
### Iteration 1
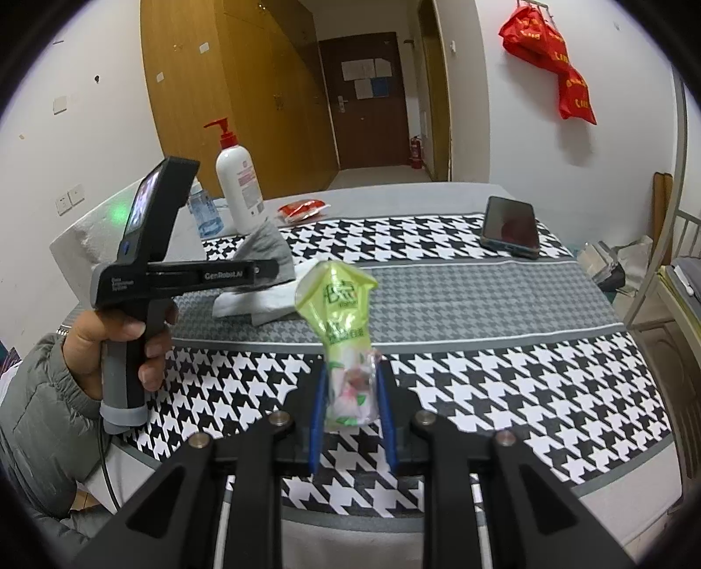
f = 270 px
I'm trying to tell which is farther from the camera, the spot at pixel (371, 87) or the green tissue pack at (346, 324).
The spot at pixel (371, 87)


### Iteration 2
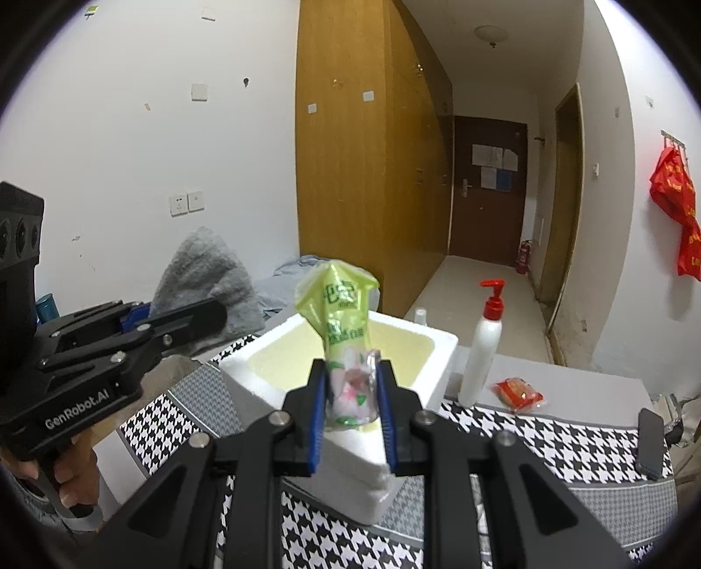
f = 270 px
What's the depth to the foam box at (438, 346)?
0.25m


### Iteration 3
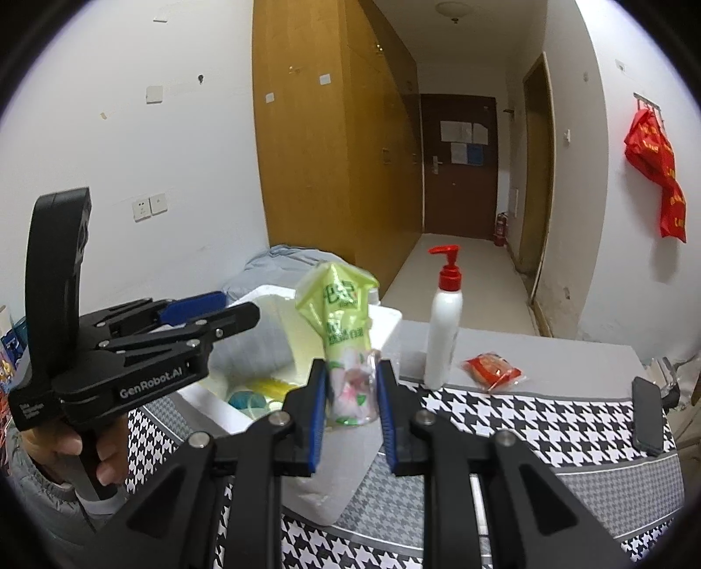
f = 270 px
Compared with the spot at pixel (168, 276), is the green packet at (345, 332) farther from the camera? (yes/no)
No


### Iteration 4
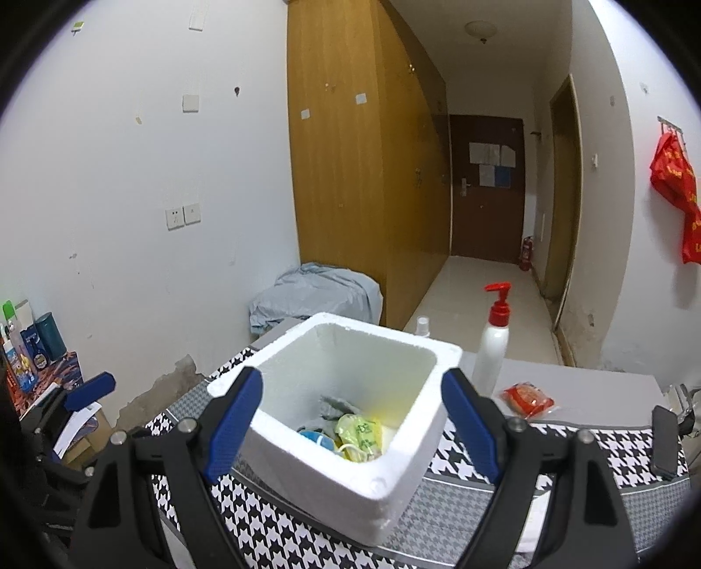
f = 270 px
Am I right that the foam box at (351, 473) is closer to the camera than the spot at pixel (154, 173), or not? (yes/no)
Yes

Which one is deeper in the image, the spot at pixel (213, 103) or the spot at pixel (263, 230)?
The spot at pixel (263, 230)

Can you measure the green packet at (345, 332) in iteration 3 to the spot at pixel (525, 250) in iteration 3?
2.86m

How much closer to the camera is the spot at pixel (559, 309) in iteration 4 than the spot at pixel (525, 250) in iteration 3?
0.66m

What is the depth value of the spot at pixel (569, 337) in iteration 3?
1.08m

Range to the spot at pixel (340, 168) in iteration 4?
1.34m

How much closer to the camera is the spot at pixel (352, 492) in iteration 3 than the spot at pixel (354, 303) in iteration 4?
1.12m

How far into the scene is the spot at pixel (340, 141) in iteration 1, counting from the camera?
3.33m

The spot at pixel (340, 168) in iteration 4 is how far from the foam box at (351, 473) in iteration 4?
1.45m

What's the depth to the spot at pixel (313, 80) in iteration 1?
2.32m

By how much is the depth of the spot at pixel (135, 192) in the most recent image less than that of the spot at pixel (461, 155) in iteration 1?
0.76m

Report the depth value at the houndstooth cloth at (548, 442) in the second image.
0.27m

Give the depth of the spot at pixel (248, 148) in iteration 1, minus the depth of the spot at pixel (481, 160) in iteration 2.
-1.67m

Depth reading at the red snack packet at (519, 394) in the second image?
0.35m

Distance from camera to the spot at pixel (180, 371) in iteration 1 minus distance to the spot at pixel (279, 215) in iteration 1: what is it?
-0.24m

